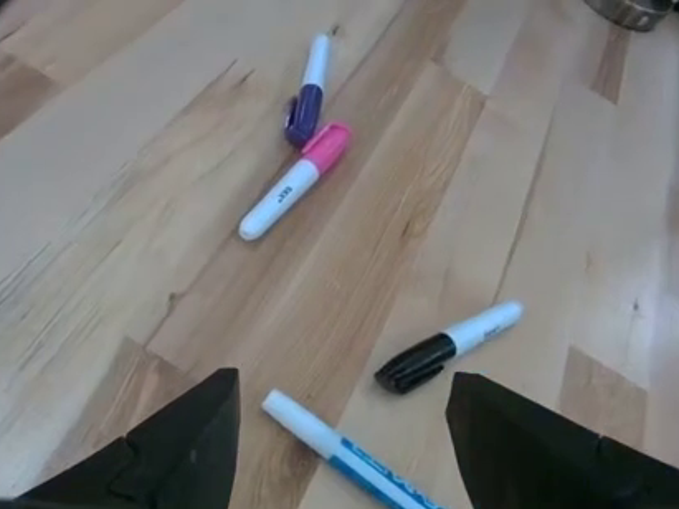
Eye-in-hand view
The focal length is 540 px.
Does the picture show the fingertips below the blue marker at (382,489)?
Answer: no
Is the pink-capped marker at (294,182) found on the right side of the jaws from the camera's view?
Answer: no
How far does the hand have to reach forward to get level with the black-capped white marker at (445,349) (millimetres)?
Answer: 104 mm
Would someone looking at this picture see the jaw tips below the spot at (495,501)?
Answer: no
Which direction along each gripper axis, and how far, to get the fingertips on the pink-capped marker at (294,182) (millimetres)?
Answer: 13 mm left, then 24 mm up, then 146 mm forward
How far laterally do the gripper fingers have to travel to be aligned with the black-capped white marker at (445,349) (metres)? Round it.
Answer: 0.05 m right
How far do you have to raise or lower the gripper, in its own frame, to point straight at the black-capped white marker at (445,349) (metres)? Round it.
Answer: 0.04 m down
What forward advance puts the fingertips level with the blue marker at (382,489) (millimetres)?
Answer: 58 mm
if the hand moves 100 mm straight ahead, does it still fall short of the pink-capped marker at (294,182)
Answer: yes
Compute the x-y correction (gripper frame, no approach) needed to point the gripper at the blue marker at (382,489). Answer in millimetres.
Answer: 19 mm right, then 71 mm down
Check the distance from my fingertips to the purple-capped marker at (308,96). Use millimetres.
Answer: 202 mm
